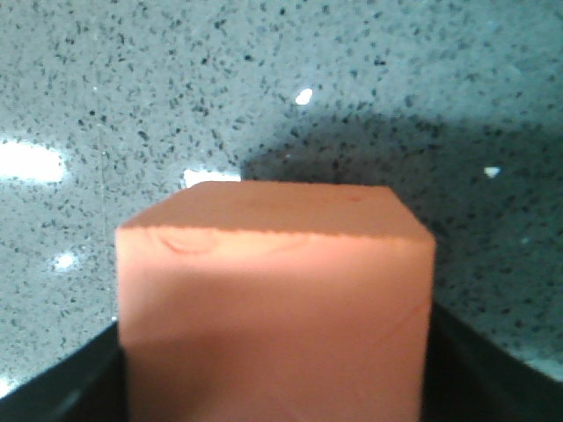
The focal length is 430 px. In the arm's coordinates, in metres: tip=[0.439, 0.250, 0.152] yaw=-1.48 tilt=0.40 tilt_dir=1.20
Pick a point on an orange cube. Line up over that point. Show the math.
Orange cube: pixel (274, 300)
Going straight down, the gripper lands at: (289, 319)
Offset right in the image ≈ 0.011 m (measured in the arm's xy plane; from this camera angle, the point appears left of the landing spot)
Offset up in the image ≈ 0.022 m
Image right, in the arm's axes = (cos(yaw), sin(yaw)) = (cos(-1.48), sin(-1.48)) = (0.091, -0.996)
Image up, in the arm's axes = (-sin(yaw), cos(yaw)) = (0.996, 0.091)
Move = offset right × image right + offset up × image up = 0.011 × (0.091, -0.996) + 0.022 × (0.996, 0.091) = (0.023, -0.009) m
Goal = tip + move = (0.439, 0.250) + (0.023, -0.009) = (0.462, 0.241) m
Distance to move = √(0.023² + (-0.009)²) = 0.025 m
Lined up before the move (within 0.02 m)? 0.025 ≥ 0.02, so no
